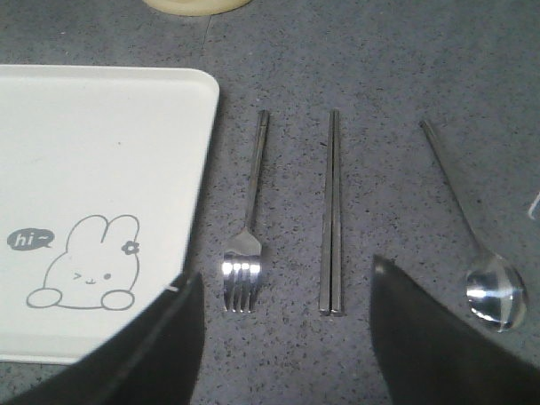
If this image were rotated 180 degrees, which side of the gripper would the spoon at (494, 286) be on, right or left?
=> Left.
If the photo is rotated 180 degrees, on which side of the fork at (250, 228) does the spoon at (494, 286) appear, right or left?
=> Left.
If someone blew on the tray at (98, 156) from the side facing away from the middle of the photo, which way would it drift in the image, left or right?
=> Right.
